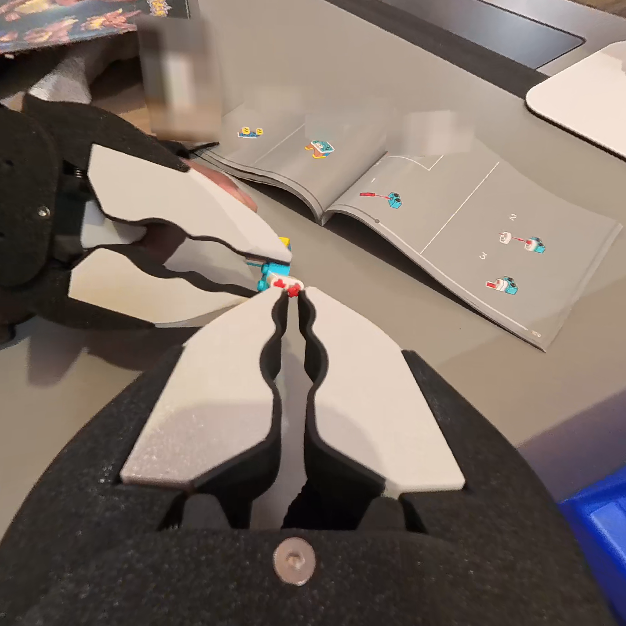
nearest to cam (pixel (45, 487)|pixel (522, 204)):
pixel (45, 487)
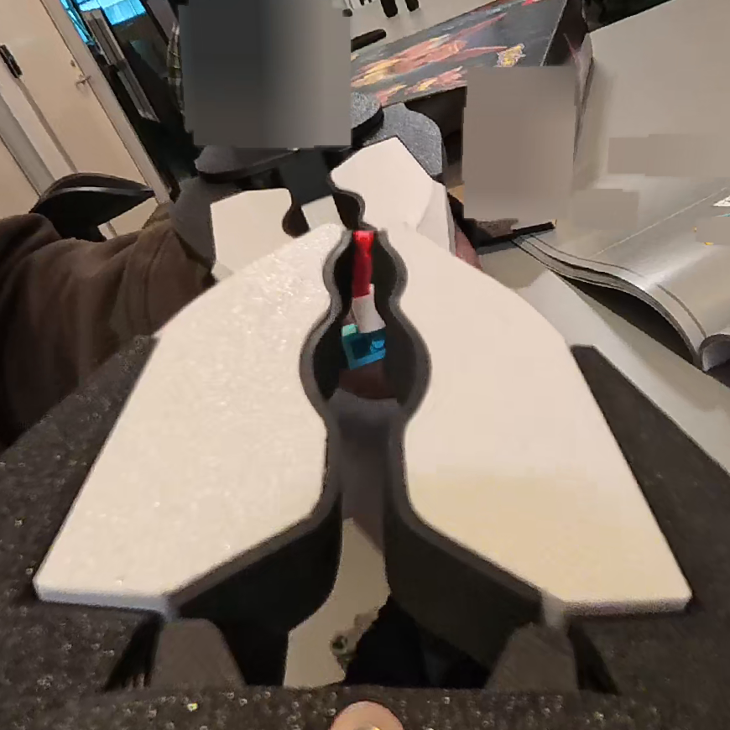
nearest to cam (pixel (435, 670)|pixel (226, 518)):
pixel (226, 518)
